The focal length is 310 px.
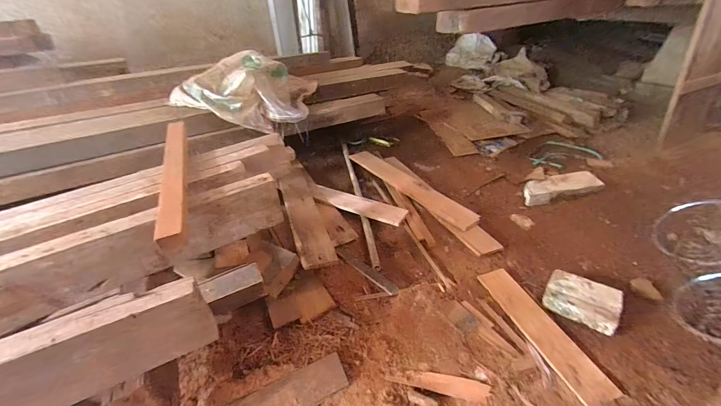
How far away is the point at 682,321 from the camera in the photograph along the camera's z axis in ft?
2.785

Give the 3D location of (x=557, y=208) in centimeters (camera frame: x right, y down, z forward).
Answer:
(84.0, 2.4, 131.4)

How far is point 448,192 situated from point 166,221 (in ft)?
3.822

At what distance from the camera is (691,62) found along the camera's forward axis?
1.627 metres

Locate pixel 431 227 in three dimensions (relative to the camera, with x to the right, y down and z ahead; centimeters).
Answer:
(27.6, 9.7, 120.1)

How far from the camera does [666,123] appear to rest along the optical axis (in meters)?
1.650

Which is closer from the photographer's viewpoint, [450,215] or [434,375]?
[434,375]

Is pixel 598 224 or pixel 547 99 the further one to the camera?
pixel 547 99

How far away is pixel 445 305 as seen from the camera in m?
0.948

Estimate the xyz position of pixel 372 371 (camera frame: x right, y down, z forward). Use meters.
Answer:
(0.031, 0.429, 0.785)

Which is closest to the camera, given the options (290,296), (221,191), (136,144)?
(221,191)

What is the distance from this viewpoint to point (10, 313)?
2.071ft

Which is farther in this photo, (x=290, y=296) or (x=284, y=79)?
(x=284, y=79)

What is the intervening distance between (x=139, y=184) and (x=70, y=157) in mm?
565

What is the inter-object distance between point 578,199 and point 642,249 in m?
0.272

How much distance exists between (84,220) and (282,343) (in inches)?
22.24

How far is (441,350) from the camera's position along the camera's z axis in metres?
0.835

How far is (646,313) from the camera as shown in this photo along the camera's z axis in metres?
0.868

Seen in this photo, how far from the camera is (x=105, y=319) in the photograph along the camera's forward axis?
1.583 ft

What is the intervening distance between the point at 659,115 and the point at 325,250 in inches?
81.14

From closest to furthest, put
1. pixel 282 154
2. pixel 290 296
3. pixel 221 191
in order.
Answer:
1. pixel 221 191
2. pixel 290 296
3. pixel 282 154

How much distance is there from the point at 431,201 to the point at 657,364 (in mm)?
804

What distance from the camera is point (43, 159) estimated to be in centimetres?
109.7
